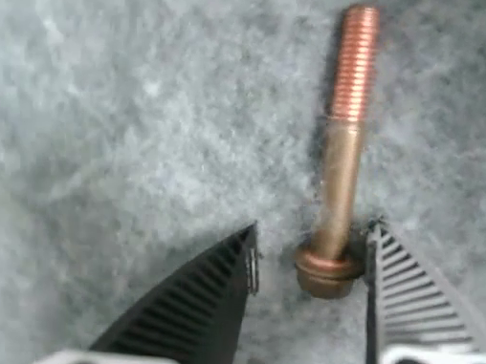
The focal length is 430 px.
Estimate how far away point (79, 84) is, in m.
0.120
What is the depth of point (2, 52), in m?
0.121
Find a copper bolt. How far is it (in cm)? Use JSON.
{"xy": [328, 270], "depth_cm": 11.8}
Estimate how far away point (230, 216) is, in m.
0.125
